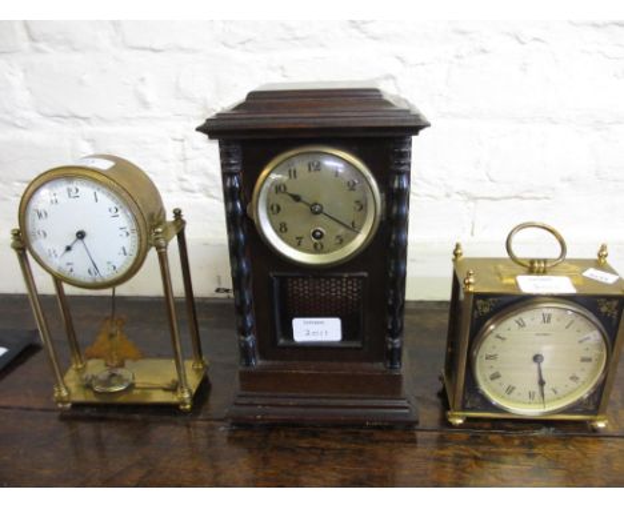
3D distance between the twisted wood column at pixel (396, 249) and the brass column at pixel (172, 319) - 19.8 centimeters
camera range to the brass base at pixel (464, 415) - 61.0 centimeters
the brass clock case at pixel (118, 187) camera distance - 56.2 centimeters
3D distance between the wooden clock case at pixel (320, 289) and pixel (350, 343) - 5.2 centimeters
